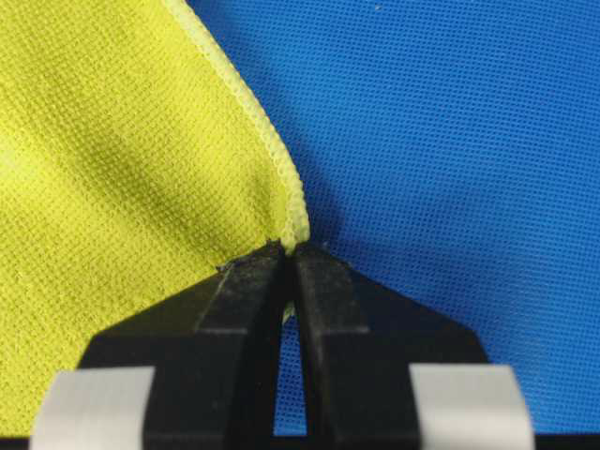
The depth of pixel 100,112 is 0.169 m.
Pixel 440,38 lies at a distance from the towel located at 123,187 of about 0.094 m.
From the lens, pixel 197,236 is about 0.168 m away.
The camera is separated from the towel located at 123,187 by 0.166 m.
Pixel 70,223 lies at a distance from pixel 544,401 of about 0.132 m.
Looking through the camera, pixel 70,223 is about 0.166 m away.
Pixel 197,236 and pixel 270,58 sit about 0.052 m from each other.
